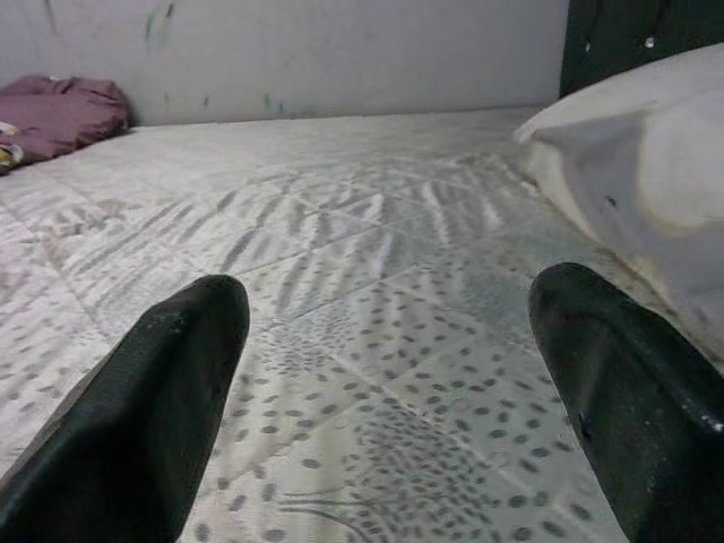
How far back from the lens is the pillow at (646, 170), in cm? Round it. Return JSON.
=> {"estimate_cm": 36}
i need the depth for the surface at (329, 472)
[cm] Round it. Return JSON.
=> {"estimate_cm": 22}
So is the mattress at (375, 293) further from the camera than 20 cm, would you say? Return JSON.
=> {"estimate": true}
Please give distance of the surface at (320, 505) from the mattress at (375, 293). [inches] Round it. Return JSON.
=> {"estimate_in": 8}
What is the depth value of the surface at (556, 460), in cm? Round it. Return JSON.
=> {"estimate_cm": 22}
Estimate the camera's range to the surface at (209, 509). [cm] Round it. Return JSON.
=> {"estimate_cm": 20}
